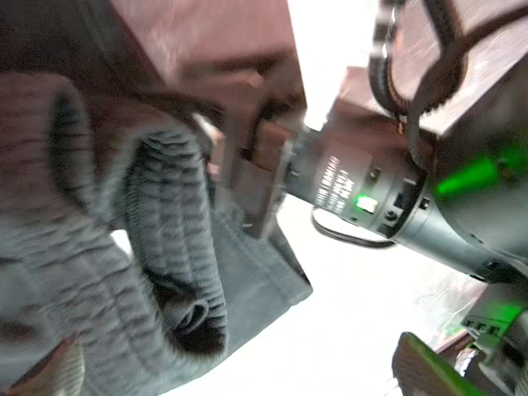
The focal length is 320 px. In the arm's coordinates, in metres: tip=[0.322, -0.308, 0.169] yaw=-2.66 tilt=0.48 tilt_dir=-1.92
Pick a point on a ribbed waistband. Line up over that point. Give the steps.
Ribbed waistband: at (177, 210)
Where the gripper would land: (181, 253)
Offset right in the picture ≈ -0.001 m
Offset up in the picture ≈ 0.022 m
Picture right, in the arm's axes = (cos(yaw), sin(yaw)) = (cos(-2.66), sin(-2.66)) = (-0.886, -0.463)
Picture up, in the arm's axes = (-sin(yaw), cos(yaw)) = (0.463, -0.886)
Move = offset right · picture right + offset up · picture up = -0.001 · (-0.886, -0.463) + 0.022 · (0.463, -0.886) = (0.011, -0.019) m
New position = tip + move = (0.322, -0.308) + (0.011, -0.019) = (0.333, -0.327) m
Length of the move = √(0.011² + (-0.019)²) = 0.022 m
Lined up to begin with (within 0.02 m)? 0.022 ≥ 0.02, so no
